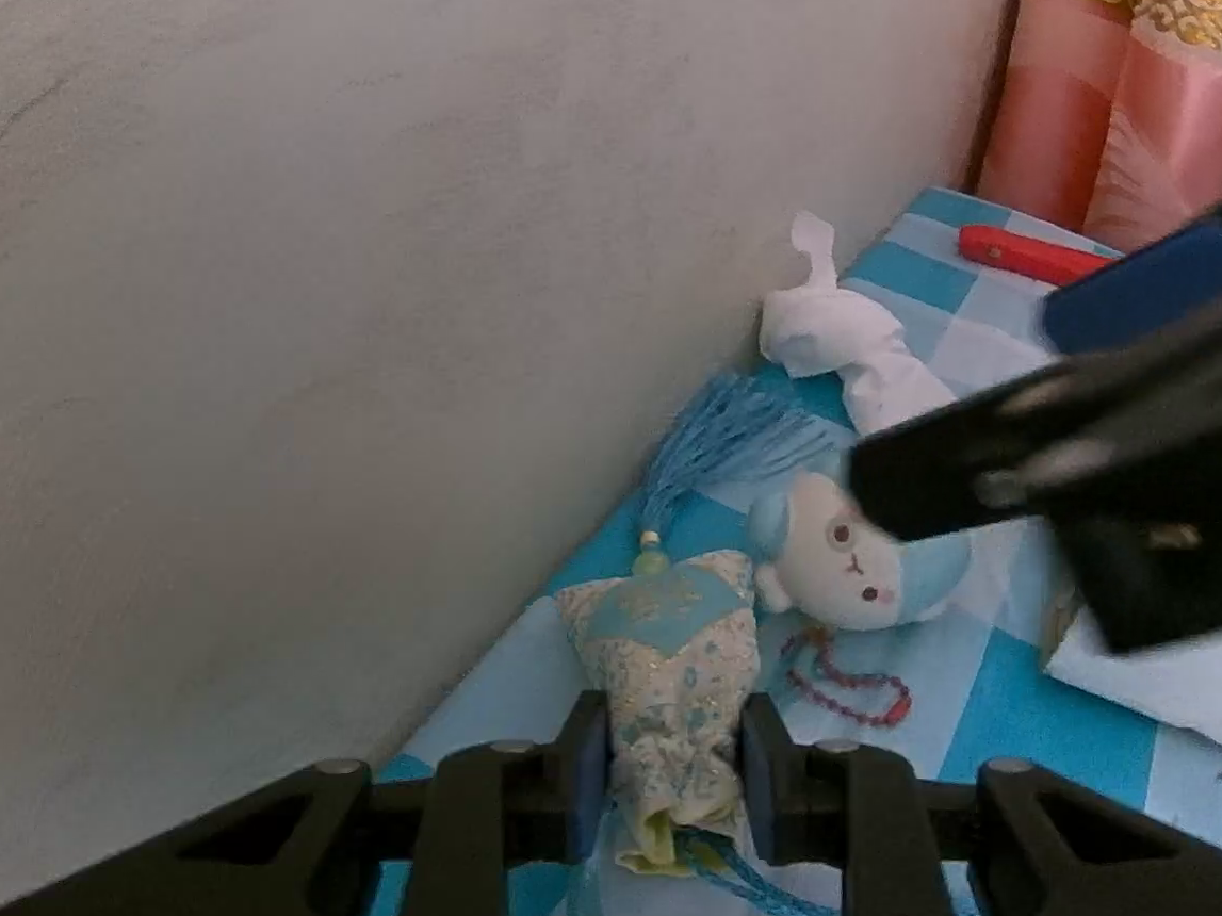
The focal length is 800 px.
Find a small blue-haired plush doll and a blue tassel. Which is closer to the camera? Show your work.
Small blue-haired plush doll: at (825, 563), depth ≈ 18.2 cm
Blue tassel: at (736, 425), depth ≈ 25.5 cm
Comparison: 18.2 < 25.5
Closer: small blue-haired plush doll
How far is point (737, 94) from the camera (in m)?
0.190
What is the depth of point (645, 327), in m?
0.203
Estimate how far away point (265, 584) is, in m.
0.117
